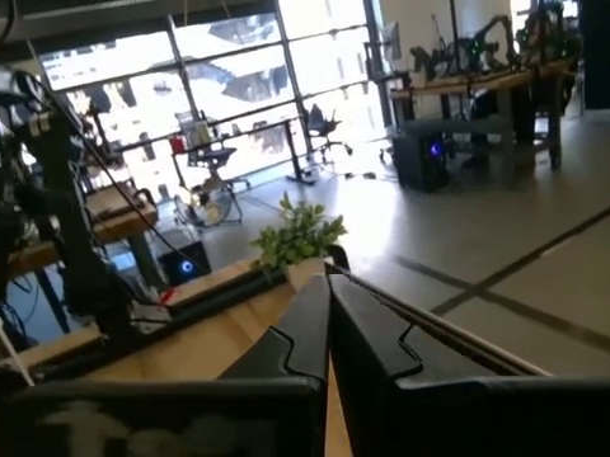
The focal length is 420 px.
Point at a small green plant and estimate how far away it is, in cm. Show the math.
Pixel: (291, 243)
Endpoints: (277, 268), (320, 205)
Apparent size = √((320 - 277)² + (268 - 205)²) = 76 px
Actual size ≈ 13.5 cm
Distance = focal length · actual size / apparent size = 420 · 13.5 / 76 = 74.6 cm
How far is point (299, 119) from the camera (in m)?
5.057
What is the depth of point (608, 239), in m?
2.272
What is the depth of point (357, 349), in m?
0.078
